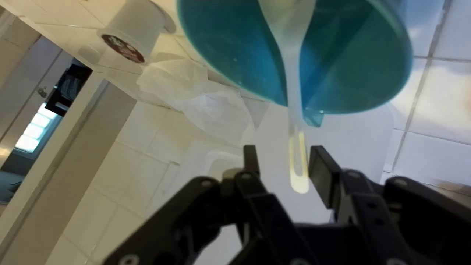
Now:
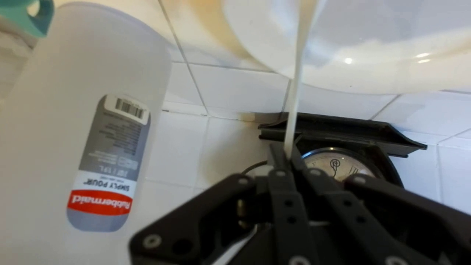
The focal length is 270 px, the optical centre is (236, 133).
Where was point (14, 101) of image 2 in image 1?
hidden
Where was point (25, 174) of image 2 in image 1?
hidden
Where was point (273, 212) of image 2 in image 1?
on the gripper
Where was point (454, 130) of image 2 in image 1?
out of view
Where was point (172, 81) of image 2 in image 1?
hidden
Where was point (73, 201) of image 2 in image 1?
out of view
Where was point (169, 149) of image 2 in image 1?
hidden
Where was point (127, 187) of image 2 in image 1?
out of view
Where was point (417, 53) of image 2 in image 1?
out of view
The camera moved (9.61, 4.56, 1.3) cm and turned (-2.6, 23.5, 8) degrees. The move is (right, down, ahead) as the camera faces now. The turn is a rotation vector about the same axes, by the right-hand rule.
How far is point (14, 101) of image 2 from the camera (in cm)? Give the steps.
Match in image 1: hidden, so can't triangulate
Estimated depth ~ 21.0 cm
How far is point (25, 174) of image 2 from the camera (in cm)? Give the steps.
Match in image 1: hidden, so can't triangulate
Estimated depth ~ 17.9 cm
